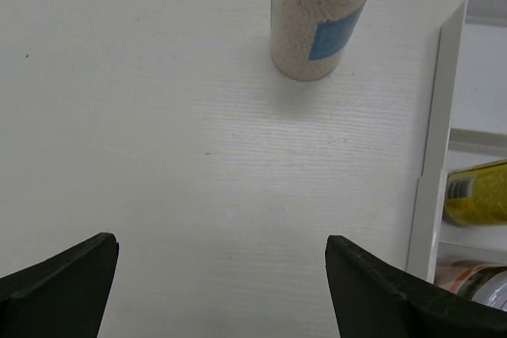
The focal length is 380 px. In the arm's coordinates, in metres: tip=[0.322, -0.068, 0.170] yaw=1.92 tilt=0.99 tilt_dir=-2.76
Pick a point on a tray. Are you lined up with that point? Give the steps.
Tray: at (490, 104)
Where the gripper would land if it went straight down: (236, 242)
Offset right in the picture ≈ 0.198 m
Offset up in the picture ≈ 0.107 m
Picture right, in the arm's axes = (cos(yaw), sin(yaw)) = (cos(1.92), sin(1.92)) = (-0.342, 0.940)
Picture up, in the arm's axes = (-sin(yaw), cos(yaw)) = (-0.940, -0.342)
Move = offset right * picture right + offset up * picture up = 0.198 * (-0.342, 0.940) + 0.107 * (-0.940, -0.342) = (-0.168, 0.150) m
Target = tip + move = (0.322, -0.068) + (-0.168, 0.150) = (0.154, 0.082) m
Length of the move = sqrt((-0.168)^2 + 0.150^2) = 0.225 m
Lined up (within 0.02 m)? 0.225 >= 0.02, so no
